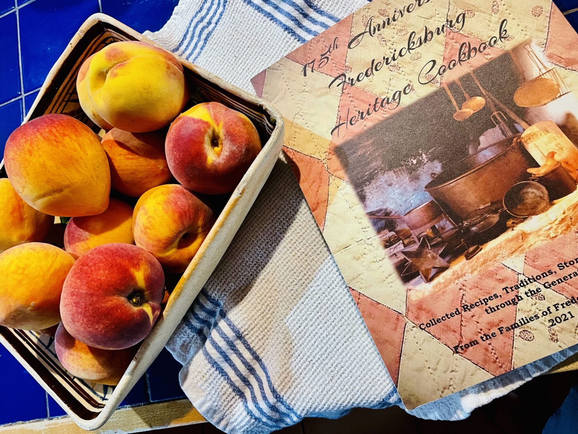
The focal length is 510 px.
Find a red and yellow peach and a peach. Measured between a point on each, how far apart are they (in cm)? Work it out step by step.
Red and yellow peach: at (58, 166), depth ≈ 33.1 cm
Peach: at (112, 295), depth ≈ 32.0 cm
Offset across the image ≈ 9.2 cm
Depth offset = 33.1 - 32.0 = 1.1 cm
Total distance = √(offset across the image² + depth offset²) = √(9.2² + 1.1²) = 9.3 cm
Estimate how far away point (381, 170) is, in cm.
36.6
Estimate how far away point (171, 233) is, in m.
0.342
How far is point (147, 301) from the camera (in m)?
0.334
